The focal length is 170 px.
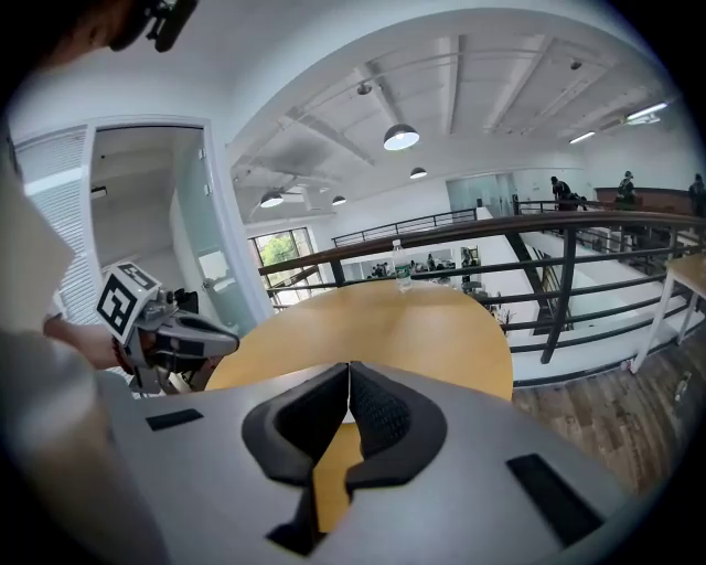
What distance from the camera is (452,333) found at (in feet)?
1.32

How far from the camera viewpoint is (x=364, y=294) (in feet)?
2.74

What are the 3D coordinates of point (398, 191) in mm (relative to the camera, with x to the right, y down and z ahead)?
(1661, -3037, 5402)

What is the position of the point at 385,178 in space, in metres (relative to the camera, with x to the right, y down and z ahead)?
(1.194, -3.512, 5.339)

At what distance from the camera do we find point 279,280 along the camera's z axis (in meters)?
5.56

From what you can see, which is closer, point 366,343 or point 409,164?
point 366,343

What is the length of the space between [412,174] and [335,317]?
16.664 feet

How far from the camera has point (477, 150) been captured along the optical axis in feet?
12.59

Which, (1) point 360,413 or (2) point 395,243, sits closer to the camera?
(1) point 360,413

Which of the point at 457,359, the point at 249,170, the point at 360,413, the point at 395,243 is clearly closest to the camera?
the point at 360,413

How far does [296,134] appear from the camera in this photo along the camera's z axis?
2802mm

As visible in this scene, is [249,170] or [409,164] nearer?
[249,170]

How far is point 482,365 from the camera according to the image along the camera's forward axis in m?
0.28

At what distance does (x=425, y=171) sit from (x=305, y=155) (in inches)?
131.62

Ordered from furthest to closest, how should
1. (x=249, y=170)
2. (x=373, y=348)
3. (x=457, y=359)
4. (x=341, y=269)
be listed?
1. (x=249, y=170)
2. (x=341, y=269)
3. (x=373, y=348)
4. (x=457, y=359)

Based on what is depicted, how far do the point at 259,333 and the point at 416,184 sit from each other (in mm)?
6216

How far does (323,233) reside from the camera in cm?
682.4

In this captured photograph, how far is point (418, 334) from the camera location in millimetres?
446

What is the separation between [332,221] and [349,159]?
2.58 metres

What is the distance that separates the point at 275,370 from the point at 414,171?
5397 mm

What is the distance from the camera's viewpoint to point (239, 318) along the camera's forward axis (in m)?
1.39

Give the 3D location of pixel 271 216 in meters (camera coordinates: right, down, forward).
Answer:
(-2.336, -1.762, 4.435)

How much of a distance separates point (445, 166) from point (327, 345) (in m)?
6.42
